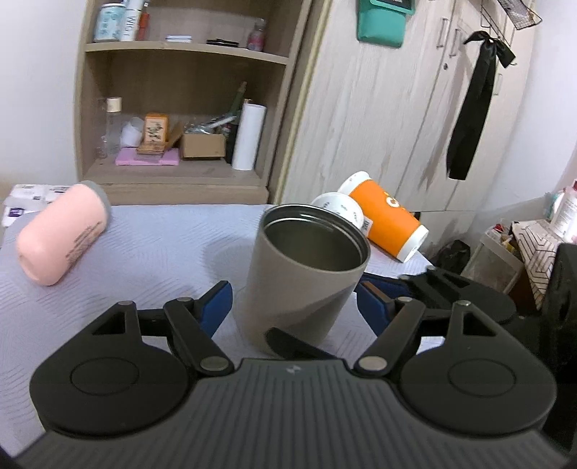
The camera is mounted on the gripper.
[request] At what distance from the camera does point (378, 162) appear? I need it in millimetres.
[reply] Close to 699 mm.
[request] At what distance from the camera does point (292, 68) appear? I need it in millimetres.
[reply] Close to 537 mm.
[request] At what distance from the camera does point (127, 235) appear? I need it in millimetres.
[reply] Close to 261 mm.
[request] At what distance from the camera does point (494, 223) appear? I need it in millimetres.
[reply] Close to 1083 mm.
